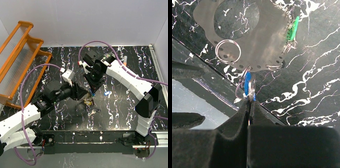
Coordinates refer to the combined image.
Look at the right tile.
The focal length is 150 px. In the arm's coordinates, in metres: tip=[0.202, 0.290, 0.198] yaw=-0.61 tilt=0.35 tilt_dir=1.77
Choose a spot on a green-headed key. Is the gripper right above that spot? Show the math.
Green-headed key: at (293, 29)
Going straight down, the gripper lands at: (277, 40)
Error right in the image ≈ 0.026 m
Error up in the image ≈ 0.023 m
Image right, in the arm's axes = (cos(yaw), sin(yaw)) = (cos(-0.61), sin(-0.61)) = (0.820, -0.573)
Image up, in the arm's axes = (-sin(yaw), cos(yaw)) = (0.573, 0.820)
Move = error right * image right + error up * image up = 0.026 * (0.820, -0.573) + 0.023 * (0.573, 0.820) = (0.034, 0.004) m
Goal = tip + move = (0.202, 0.290) + (0.034, 0.004) = (0.236, 0.294) m
Distance to move = sqrt(0.034^2 + 0.004^2) = 0.034 m
Lined up (within 0.02 m)? 0.034 >= 0.02, so no
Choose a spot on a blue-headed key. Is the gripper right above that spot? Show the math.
Blue-headed key: at (247, 81)
Going straight down, the gripper lands at: (277, 40)
Error right in the image ≈ -0.001 m
Error up in the image ≈ 0.030 m, ignoring height (the point only appears below the landing spot because of the viewpoint)
Image right, in the arm's axes = (cos(yaw), sin(yaw)) = (cos(-0.61), sin(-0.61)) = (0.820, -0.573)
Image up, in the arm's axes = (-sin(yaw), cos(yaw)) = (0.573, 0.820)
Move = error right * image right + error up * image up = -0.001 * (0.820, -0.573) + 0.030 * (0.573, 0.820) = (0.016, 0.025) m
Goal = tip + move = (0.202, 0.290) + (0.016, 0.025) = (0.218, 0.315) m
Distance to move = sqrt(0.016^2 + 0.025^2) = 0.030 m
Lined up (within 0.02 m)? 0.030 >= 0.02, so no
